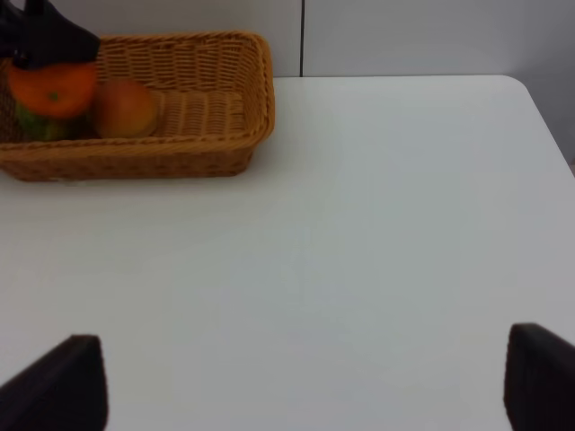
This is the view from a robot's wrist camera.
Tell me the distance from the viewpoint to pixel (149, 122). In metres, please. about 0.552 metres
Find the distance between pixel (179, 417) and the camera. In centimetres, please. about 37.7 centimetres
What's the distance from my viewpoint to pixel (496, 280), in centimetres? about 45.8 centimetres
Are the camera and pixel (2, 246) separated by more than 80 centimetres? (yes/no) no
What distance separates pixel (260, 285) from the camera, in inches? about 17.9 inches
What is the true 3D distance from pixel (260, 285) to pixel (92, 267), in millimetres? about 145 millimetres
